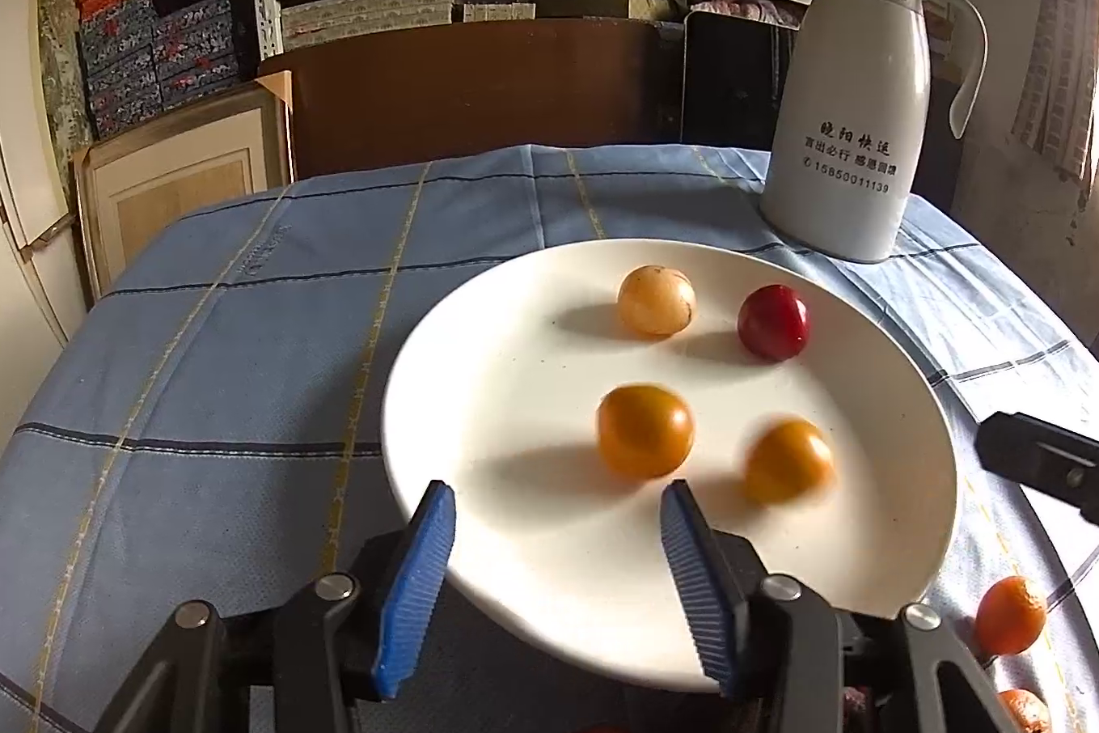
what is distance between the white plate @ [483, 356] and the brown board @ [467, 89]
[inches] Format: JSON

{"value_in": 36.6}

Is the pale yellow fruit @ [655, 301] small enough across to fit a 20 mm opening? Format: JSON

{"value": false}

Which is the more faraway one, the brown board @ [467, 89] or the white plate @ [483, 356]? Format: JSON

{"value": "brown board"}

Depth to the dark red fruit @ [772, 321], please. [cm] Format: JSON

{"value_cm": 24.1}

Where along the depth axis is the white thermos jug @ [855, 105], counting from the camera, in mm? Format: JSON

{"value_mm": 299}

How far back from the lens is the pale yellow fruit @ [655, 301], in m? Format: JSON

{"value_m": 0.255}

